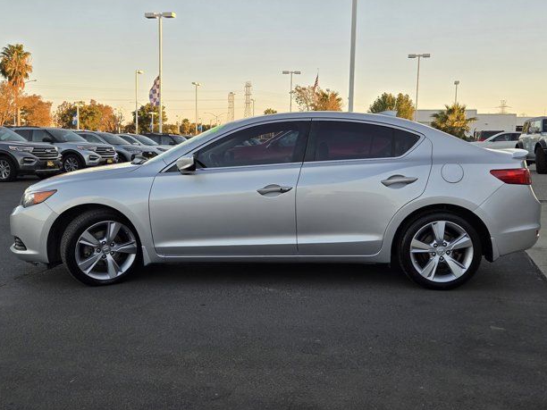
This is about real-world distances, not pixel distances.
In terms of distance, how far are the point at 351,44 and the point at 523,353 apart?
621 inches

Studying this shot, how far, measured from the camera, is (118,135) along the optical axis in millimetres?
24409

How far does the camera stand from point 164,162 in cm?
526

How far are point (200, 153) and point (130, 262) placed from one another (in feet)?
3.92

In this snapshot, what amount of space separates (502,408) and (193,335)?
2.03 meters

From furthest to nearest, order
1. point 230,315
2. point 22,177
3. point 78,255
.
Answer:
point 22,177 → point 78,255 → point 230,315

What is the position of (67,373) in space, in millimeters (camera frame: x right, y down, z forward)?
(-1191, 976, 3338)

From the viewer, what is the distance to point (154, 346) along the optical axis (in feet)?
12.4

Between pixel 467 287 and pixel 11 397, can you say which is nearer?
pixel 11 397

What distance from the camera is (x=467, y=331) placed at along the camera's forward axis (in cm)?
405

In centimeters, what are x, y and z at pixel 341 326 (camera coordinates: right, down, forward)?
(49, 88, 416)

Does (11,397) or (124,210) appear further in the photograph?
(124,210)

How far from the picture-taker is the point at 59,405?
293cm

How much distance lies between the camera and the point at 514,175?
5.03 meters

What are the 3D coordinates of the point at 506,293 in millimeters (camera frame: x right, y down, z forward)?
(2053, 780, 5067)

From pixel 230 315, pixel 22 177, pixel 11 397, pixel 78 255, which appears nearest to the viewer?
pixel 11 397

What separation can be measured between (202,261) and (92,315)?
1133 millimetres

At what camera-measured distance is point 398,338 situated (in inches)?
154

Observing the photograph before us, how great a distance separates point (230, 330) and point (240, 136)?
191cm

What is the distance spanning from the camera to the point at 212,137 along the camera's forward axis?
17.3 ft

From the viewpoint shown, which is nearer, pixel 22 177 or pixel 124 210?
pixel 124 210

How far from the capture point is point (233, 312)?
177 inches

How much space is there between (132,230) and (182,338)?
1647 millimetres
